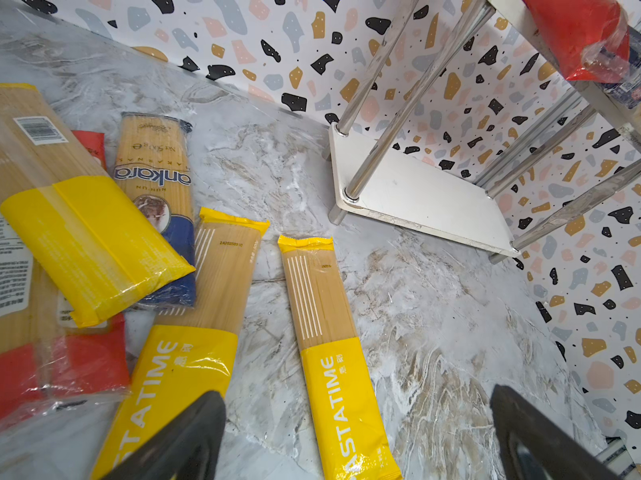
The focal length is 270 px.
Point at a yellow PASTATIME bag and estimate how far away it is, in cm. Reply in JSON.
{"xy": [352, 439], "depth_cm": 29.7}
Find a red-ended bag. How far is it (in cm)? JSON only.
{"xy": [584, 27], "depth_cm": 21.5}
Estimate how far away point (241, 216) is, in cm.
39.6
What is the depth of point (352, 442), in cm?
29.5
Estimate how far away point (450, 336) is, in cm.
49.0
